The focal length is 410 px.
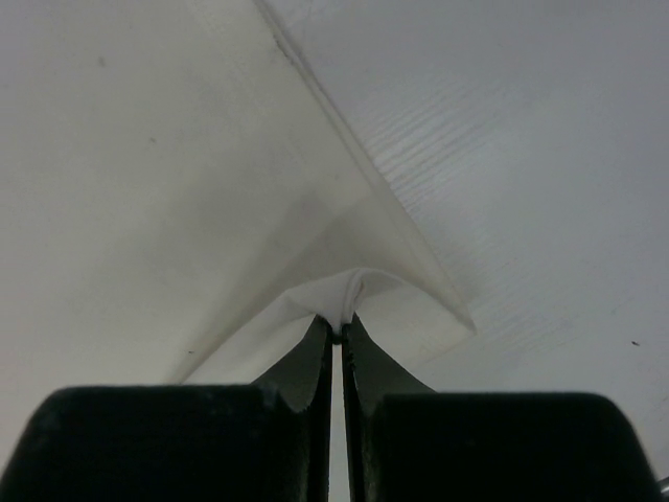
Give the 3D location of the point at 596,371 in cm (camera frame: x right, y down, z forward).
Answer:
(15.1, 6.8, 24.2)

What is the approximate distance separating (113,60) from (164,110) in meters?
0.023

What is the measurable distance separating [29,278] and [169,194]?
0.076 metres

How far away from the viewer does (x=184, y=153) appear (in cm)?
16.3

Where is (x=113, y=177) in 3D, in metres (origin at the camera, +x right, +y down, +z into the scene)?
(-0.092, -0.032, 0.164)

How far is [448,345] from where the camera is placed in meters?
0.221

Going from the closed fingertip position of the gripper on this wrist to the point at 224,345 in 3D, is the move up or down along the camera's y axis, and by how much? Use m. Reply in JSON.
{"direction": "down", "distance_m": 0.026}

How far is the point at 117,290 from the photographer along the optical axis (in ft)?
0.611

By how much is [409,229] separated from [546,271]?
0.254 ft

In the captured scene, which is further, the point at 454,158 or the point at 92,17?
the point at 454,158

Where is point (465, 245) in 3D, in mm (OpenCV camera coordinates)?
(58, -6, 195)

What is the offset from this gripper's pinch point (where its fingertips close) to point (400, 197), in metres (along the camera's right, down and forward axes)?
(0.027, -0.044, 0.032)

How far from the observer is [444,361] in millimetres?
226

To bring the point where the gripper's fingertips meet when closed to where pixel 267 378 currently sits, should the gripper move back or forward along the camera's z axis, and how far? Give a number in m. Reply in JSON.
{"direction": "back", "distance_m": 0.065}

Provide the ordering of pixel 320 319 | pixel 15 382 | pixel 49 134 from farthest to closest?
pixel 15 382, pixel 49 134, pixel 320 319

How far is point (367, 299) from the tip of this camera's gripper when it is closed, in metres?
0.054

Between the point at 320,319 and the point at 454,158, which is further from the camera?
the point at 454,158

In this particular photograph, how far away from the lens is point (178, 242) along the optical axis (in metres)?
0.179

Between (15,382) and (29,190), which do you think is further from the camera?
(15,382)

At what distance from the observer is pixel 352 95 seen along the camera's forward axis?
160 millimetres

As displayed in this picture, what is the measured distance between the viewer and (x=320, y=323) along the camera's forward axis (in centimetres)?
12.5

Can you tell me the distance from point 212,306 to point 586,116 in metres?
0.187

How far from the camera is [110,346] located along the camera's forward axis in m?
0.199

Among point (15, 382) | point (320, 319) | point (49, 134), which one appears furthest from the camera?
point (15, 382)

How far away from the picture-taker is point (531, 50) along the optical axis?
0.159 meters

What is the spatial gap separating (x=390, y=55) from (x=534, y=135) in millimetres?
71

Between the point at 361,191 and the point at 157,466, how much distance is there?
0.156 meters
